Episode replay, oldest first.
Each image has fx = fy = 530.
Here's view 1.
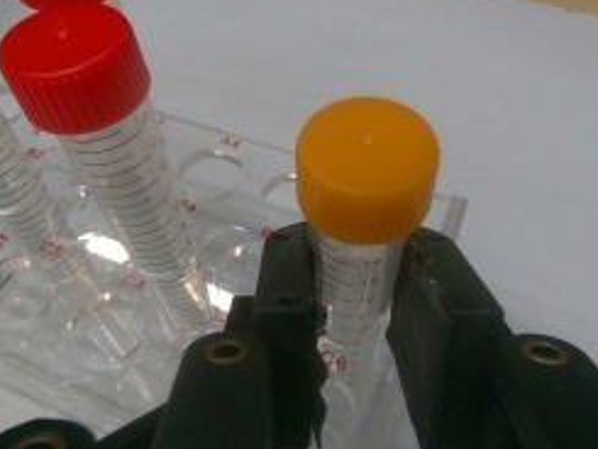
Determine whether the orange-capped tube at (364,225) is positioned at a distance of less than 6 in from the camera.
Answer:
yes
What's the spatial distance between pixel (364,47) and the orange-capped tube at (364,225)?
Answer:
roughly 9.6 in
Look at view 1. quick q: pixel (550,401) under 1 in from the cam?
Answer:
no
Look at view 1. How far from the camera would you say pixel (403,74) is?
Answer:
roughly 10.7 in
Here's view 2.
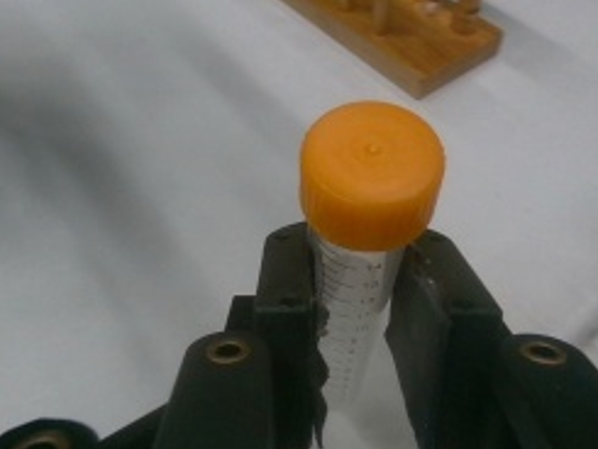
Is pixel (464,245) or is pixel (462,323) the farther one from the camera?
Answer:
pixel (464,245)
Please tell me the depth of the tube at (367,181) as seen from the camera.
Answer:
roughly 2.3 in
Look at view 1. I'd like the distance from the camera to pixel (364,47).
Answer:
roughly 11.2 in
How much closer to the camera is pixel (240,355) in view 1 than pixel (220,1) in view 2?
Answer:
11.1 in
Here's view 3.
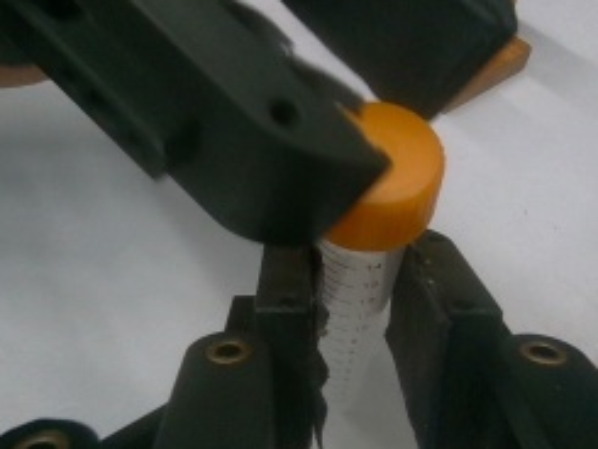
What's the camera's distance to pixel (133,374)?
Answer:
roughly 8.0 in
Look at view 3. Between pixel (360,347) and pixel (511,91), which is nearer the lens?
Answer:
pixel (360,347)
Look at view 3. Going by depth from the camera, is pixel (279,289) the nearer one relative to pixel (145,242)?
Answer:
yes
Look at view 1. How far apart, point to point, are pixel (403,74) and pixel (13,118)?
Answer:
roughly 7.2 in
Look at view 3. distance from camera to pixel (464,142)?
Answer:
roughly 10.9 in
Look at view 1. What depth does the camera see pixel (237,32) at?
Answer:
roughly 11.6 in
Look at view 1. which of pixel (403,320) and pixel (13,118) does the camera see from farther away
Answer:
pixel (13,118)
